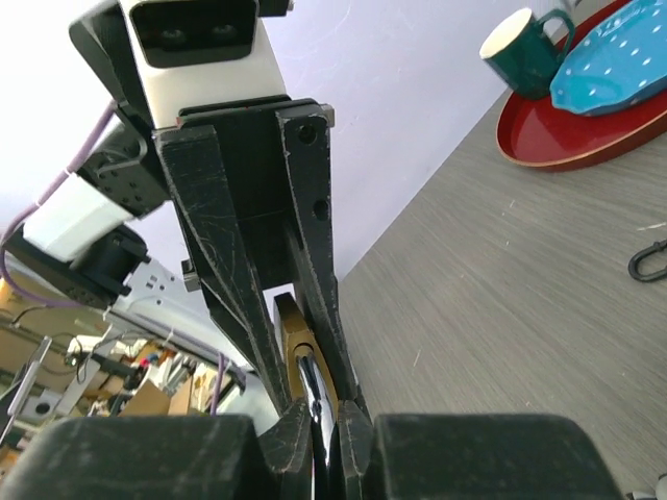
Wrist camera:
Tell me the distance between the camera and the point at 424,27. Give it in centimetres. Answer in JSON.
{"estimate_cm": 64.2}
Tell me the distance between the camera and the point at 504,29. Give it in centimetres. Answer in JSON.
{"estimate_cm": 48.2}
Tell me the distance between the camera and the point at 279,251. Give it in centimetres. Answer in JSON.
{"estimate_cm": 17.2}
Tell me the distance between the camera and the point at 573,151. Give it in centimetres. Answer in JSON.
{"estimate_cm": 41.0}
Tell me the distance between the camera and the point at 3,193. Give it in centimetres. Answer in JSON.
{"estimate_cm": 61.3}
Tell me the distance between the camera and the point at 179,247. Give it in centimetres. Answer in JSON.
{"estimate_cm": 73.6}
